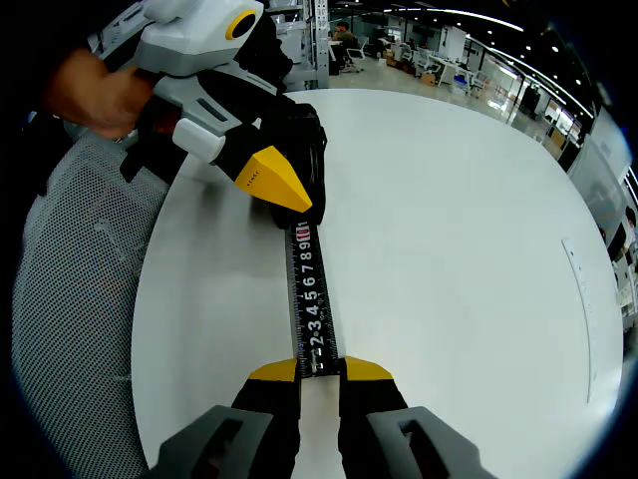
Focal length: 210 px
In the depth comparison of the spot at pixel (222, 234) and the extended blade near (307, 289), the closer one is the extended blade near (307, 289).
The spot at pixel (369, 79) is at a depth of 2498 mm.
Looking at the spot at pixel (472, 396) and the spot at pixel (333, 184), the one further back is the spot at pixel (333, 184).
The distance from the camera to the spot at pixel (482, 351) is 118 mm.
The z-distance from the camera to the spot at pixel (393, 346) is 128 mm.
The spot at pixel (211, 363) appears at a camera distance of 125 mm.
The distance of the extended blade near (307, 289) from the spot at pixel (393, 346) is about 71 mm.
